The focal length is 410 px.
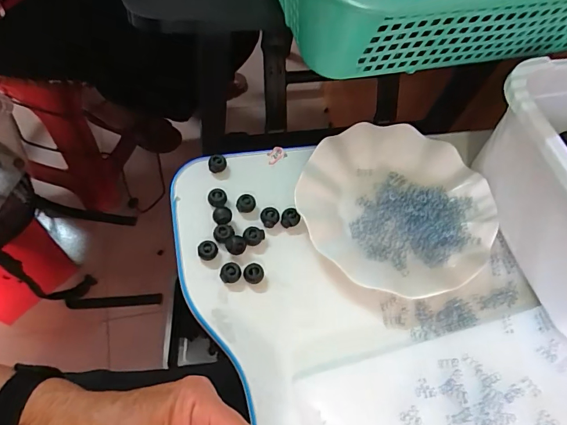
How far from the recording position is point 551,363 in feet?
1.182

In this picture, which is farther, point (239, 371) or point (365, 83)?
point (365, 83)

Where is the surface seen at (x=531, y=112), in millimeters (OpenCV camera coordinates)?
(202, -82, 345)

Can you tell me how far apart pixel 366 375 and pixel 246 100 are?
1093 mm

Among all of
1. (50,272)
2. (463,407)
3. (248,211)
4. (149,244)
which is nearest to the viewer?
(463,407)

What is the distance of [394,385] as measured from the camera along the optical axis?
0.332 meters

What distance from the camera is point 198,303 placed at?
34.8 centimetres

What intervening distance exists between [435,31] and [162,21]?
23.0cm

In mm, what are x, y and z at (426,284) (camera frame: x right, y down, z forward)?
(125, 64, 367)

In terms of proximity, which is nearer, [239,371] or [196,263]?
[239,371]

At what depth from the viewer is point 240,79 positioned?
1.328 m

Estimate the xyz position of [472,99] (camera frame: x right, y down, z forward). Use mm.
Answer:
(270, -162, 605)

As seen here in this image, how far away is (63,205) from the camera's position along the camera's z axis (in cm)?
103.1

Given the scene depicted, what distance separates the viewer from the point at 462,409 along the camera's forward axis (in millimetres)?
331

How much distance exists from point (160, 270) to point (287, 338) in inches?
29.38

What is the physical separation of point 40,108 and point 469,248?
77.7 centimetres

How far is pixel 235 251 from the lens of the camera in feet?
1.210

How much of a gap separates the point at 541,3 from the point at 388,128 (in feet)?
0.551

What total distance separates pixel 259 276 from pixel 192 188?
11.1 centimetres

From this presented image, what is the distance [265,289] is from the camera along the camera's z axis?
366mm

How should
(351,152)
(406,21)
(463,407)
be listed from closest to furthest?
(406,21), (463,407), (351,152)

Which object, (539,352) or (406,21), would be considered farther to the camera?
(539,352)

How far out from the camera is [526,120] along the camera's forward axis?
0.351 meters
